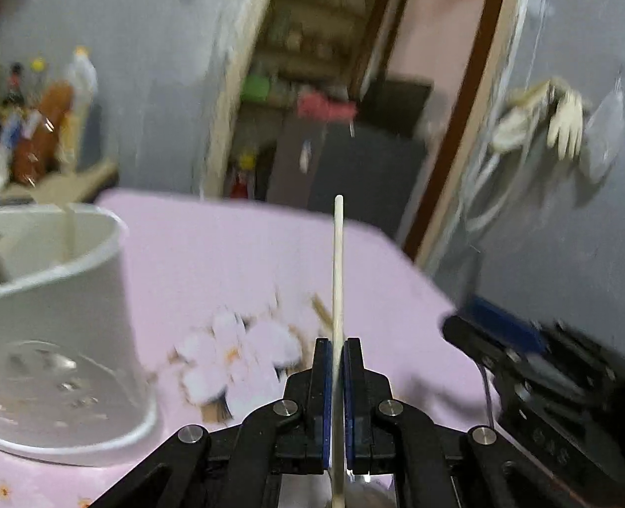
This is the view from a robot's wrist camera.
(1) Say which is nearer to the lens: the surface at [244, 298] or the surface at [406, 166].
Options: the surface at [244, 298] | the surface at [406, 166]
Solution: the surface at [244, 298]
(2) depth check: the surface at [94, 164] vs the surface at [348, 171], which is farther
Options: the surface at [348, 171] | the surface at [94, 164]
Solution: the surface at [348, 171]
(3) So how far away from us is the surface at [193, 222] in this picture?
Options: 58.4 cm | 38.3 cm | 89.0 cm | 135.5 cm
Solution: 38.3 cm
(4) How far is the surface at [244, 298] away from the surface at [94, 164]?
Options: 50.0 cm | 22.8 cm
Solution: 50.0 cm
(5) what is distance of the surface at [310, 180] to the camera
Options: 65.1 cm | 113.1 cm
Solution: 113.1 cm
(6) Quick check: how far is the surface at [406, 166] from the surface at [310, 180]?
Options: 42.7 cm | 16.5 cm | 10.3 cm | 26.6 cm
Solution: 42.7 cm
